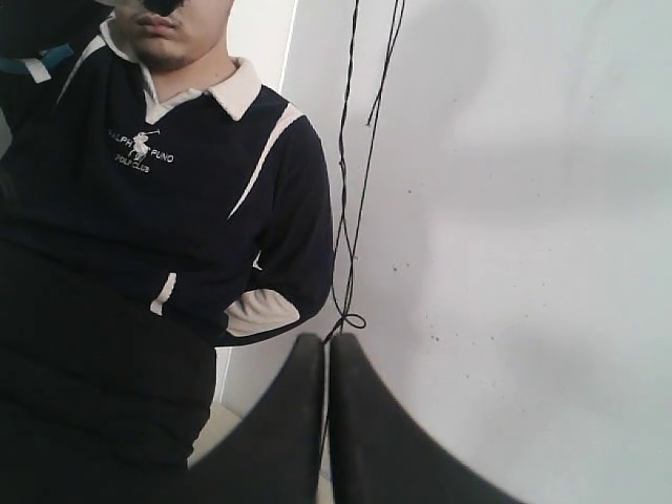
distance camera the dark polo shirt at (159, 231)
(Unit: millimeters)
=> 656 mm.
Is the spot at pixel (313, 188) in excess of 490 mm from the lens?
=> Yep.
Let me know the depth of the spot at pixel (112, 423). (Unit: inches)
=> 24.1 in.
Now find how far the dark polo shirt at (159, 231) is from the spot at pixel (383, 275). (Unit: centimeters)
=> 45.3 cm.
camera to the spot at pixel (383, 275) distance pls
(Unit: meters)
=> 0.972 m.
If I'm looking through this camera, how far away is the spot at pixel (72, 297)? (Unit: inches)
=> 24.6 in.
